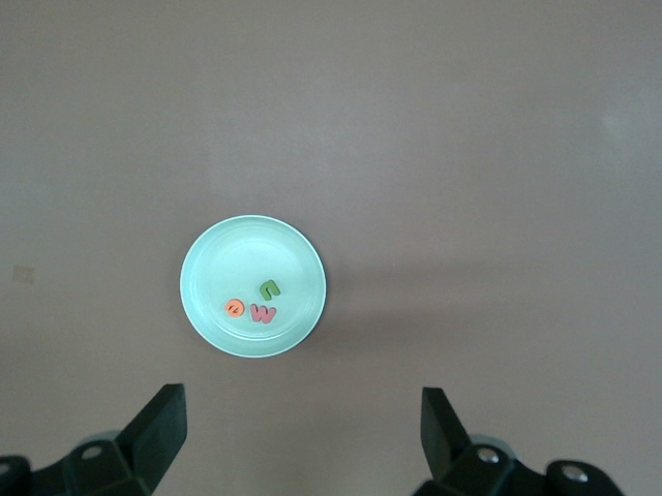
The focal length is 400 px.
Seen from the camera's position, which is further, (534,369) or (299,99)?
(534,369)

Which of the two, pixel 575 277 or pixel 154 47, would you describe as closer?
pixel 154 47

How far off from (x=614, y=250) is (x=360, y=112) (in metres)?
0.407

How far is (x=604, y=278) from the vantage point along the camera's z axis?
56.4 cm

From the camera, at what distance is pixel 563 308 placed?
569 mm

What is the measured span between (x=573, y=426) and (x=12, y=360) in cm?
83.2

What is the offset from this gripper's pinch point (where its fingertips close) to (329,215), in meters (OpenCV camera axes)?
(0.005, -0.107, 0.392)

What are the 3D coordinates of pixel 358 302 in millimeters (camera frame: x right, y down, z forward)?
(35, 75, 569)

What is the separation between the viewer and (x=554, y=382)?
22.86 inches

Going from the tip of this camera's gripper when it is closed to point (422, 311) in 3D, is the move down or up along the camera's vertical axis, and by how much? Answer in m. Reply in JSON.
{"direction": "down", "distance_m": 0.029}

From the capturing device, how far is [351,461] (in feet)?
1.955

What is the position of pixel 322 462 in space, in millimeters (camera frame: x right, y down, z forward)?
(-17, 320, 597)

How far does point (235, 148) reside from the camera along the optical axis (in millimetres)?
546

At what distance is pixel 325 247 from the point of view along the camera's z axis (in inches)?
22.09

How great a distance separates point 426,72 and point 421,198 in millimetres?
168

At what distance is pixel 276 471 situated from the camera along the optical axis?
23.60 inches

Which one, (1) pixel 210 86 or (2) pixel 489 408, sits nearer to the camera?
(1) pixel 210 86

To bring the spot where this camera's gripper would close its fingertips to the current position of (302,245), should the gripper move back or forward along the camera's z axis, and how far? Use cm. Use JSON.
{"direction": "forward", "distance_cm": 38.4}

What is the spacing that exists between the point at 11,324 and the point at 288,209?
0.438 metres

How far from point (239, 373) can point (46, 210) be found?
1.171 ft

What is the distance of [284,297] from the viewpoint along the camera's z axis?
564mm

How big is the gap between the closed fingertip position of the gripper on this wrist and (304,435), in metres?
0.482

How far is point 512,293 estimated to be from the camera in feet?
1.861

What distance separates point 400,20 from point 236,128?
10.30 inches

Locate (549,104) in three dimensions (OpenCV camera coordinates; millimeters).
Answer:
(293, -196, 538)
